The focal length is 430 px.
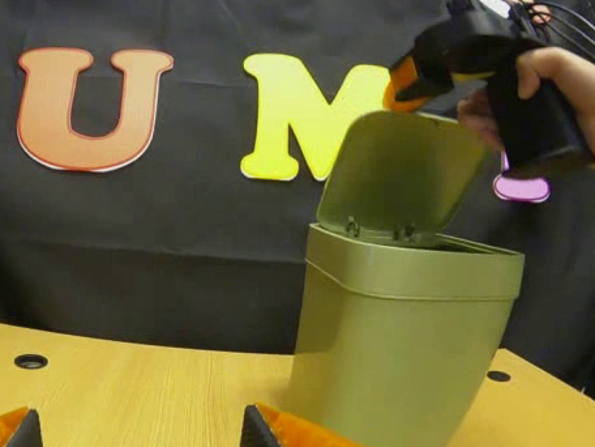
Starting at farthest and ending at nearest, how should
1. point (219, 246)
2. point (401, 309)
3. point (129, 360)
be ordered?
point (219, 246) → point (129, 360) → point (401, 309)

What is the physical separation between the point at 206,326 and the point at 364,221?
1.400 ft

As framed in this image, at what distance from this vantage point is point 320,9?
87.9 cm

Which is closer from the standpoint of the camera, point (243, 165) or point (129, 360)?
point (129, 360)

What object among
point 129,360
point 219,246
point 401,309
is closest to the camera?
point 401,309

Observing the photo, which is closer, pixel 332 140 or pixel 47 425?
pixel 47 425

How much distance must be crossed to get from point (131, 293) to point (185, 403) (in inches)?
12.16

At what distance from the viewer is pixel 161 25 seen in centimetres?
76.7

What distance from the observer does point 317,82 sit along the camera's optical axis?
87.8cm

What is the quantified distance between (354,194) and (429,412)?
285 millimetres

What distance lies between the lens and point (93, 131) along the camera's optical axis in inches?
27.81

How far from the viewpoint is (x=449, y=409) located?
37.1 cm

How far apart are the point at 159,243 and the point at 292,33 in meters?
0.60

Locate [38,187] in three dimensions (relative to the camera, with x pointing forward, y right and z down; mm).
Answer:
(667, -476, -84)

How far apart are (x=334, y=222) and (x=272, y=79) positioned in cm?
47.5

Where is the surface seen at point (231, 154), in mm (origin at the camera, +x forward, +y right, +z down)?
(799, -124, -152)

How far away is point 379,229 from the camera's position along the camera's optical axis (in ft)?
1.76

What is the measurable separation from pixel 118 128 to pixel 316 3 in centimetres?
58.2

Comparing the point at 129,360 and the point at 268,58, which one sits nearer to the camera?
the point at 129,360

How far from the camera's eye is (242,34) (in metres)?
0.82

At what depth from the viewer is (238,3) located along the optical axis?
82.2 cm

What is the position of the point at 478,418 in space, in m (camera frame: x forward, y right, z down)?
(0.516, 0.296, 0.303)

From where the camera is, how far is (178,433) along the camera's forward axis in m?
0.43
